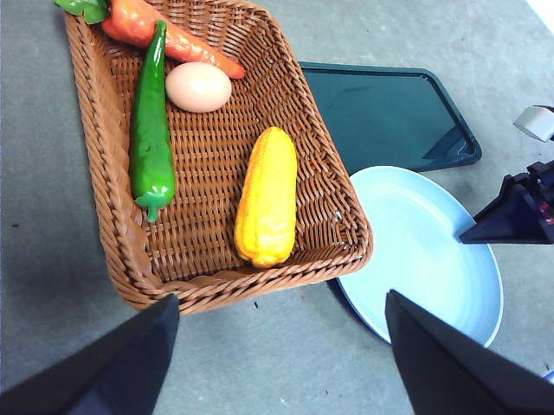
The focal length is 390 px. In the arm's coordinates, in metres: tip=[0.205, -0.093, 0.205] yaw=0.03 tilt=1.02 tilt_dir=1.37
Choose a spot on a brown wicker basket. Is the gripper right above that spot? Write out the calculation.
Brown wicker basket: pixel (209, 293)
Where the gripper would land: (188, 404)
Error right in the picture ≈ -0.005 m (measured parallel to the ground, though from here the point appears right of the landing spot)
Error up in the picture ≈ 0.051 m
Picture right, in the arm's axes = (cos(yaw), sin(yaw)) = (cos(0.03), sin(0.03)) = (1.000, 0.030)
Picture up, in the arm's axes = (-sin(yaw), cos(yaw)) = (-0.030, 1.000)
Move = error right × picture right + error up × picture up = -0.005 × (1.000, 0.030) + 0.051 × (-0.030, 1.000) = (-0.007, 0.051) m
Goal = tip + move = (0.205, -0.093) + (-0.007, 0.051) = (0.198, -0.042) m
Length of the move = √((-0.007)² + 0.051²) = 0.051 m
Lined up (within 0.02 m)? 0.051 ≥ 0.02, so no
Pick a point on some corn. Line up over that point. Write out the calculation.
Corn: pixel (267, 197)
Where the gripper would land: (188, 404)
Error right in the picture ≈ 0.032 m
Error up in the picture ≈ 0.139 m
Picture right, in the arm's axes = (cos(yaw), sin(yaw)) = (cos(0.03), sin(0.03)) = (1.000, 0.030)
Picture up, in the arm's axes = (-sin(yaw), cos(yaw)) = (-0.030, 1.000)
Move = error right × picture right + error up × picture up = 0.032 × (1.000, 0.030) + 0.139 × (-0.030, 1.000) = (0.028, 0.140) m
Goal = tip + move = (0.205, -0.093) + (0.028, 0.140) = (0.233, 0.047) m
Length of the move = √(0.028² + 0.140²) = 0.143 m
Lined up to begin with (within 0.02 m)? 0.143 ≥ 0.02, so no
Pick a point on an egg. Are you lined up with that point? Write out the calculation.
Egg: pixel (199, 86)
Where the gripper would land: (188, 404)
Error right in the picture ≈ -0.034 m (measured parallel to the ground, though from here the point appears right of the landing spot)
Error up in the picture ≈ 0.244 m
Picture right, in the arm's axes = (cos(yaw), sin(yaw)) = (cos(0.03), sin(0.03)) = (1.000, 0.030)
Picture up, in the arm's axes = (-sin(yaw), cos(yaw)) = (-0.030, 1.000)
Move = error right × picture right + error up × picture up = -0.034 × (1.000, 0.030) + 0.244 × (-0.030, 1.000) = (-0.041, 0.243) m
Goal = tip + move = (0.205, -0.093) + (-0.041, 0.243) = (0.164, 0.150) m
Length of the move = √((-0.041)² + 0.243²) = 0.246 m
Lined up (within 0.02 m)? 0.246 ≥ 0.02, so no
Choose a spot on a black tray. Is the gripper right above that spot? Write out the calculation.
Black tray: pixel (389, 117)
Where the gripper would land: (188, 404)
Error right in the picture ≈ 0.209 m
Error up in the picture ≈ 0.347 m
Picture right, in the arm's axes = (cos(yaw), sin(yaw)) = (cos(0.03), sin(0.03)) = (1.000, 0.030)
Picture up, in the arm's axes = (-sin(yaw), cos(yaw)) = (-0.030, 1.000)
Move = error right × picture right + error up × picture up = 0.209 × (1.000, 0.030) + 0.347 × (-0.030, 1.000) = (0.199, 0.353) m
Goal = tip + move = (0.205, -0.093) + (0.199, 0.353) = (0.404, 0.260) m
Length of the move = √(0.199² + 0.353²) = 0.405 m
Lined up (within 0.02 m)? 0.405 ≥ 0.02, so no
